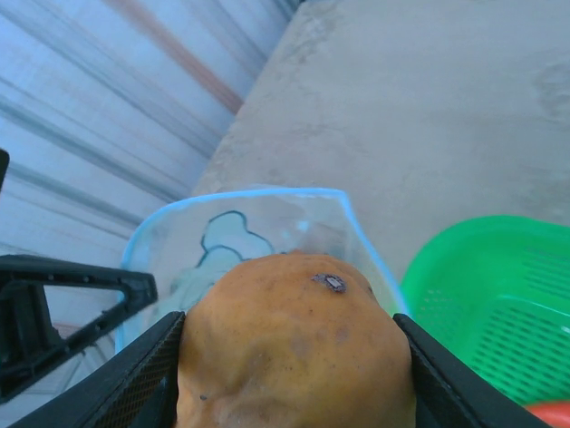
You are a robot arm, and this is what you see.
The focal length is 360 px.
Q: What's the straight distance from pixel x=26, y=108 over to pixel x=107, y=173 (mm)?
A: 144mm.
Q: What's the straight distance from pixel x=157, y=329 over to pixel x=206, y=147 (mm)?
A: 655mm.
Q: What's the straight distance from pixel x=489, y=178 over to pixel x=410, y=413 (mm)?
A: 349mm.
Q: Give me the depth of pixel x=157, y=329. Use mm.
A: 84mm.
